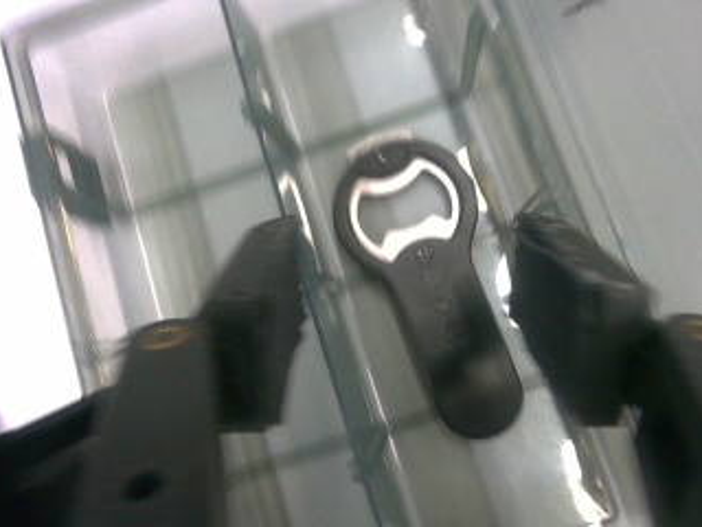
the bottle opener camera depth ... 146 millimeters.
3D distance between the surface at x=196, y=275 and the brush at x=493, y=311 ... Not in frame.
